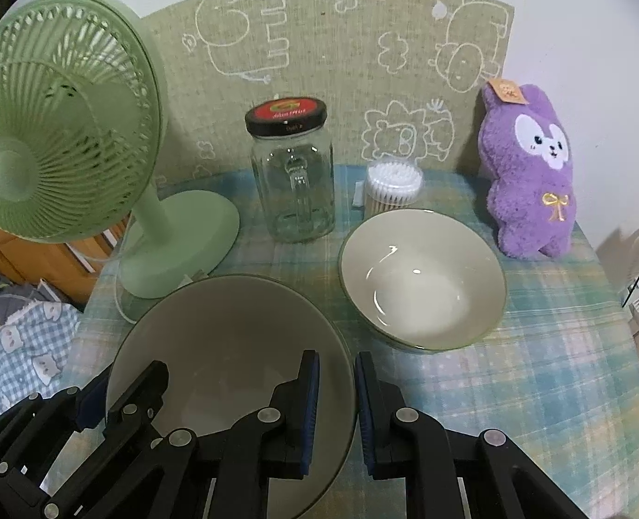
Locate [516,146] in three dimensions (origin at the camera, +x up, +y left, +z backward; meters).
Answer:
(0.129, -0.208, -0.238)

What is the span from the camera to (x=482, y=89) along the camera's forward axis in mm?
266

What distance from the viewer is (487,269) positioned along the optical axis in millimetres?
194

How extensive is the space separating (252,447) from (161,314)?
10.6cm

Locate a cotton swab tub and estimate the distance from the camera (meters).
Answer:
(393, 188), 0.252 meters

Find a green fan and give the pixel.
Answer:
(49, 146)

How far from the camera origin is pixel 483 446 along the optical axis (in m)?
0.055

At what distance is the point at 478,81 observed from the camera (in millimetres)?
268

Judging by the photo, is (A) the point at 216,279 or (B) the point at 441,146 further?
(B) the point at 441,146

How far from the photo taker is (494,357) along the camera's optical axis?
207 millimetres

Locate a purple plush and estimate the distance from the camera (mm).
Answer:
(532,169), 233 mm

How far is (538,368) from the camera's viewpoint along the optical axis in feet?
0.630

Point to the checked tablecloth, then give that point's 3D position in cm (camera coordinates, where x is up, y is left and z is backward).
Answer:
[546, 364], at (-9.4, -21.3, -19.2)

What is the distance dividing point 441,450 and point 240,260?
0.275 m

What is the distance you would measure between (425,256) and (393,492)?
0.632 ft

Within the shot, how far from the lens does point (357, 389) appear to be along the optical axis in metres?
0.103

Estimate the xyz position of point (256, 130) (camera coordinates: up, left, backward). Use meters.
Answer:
(0.107, 0.052, -0.216)

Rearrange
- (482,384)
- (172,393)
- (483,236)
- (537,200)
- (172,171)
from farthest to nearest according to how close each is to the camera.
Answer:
(172,171), (483,236), (537,200), (482,384), (172,393)

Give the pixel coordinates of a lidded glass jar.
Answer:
(291, 174)

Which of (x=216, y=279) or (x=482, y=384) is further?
(x=482, y=384)

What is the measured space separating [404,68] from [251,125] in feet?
0.659

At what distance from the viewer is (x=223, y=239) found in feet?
1.017

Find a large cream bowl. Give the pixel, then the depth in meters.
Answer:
(226, 341), 0.155 meters
